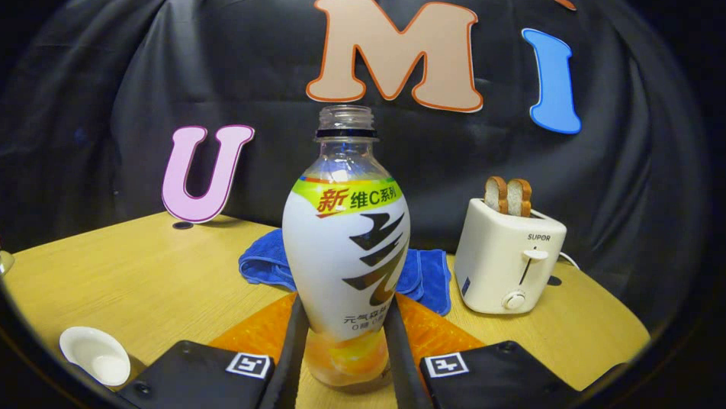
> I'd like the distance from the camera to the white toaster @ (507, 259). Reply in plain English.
0.255 m, roughly.
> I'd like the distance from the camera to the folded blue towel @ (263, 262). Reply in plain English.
0.336 m, roughly.
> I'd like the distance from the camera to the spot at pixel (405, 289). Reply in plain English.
0.327 m, roughly.
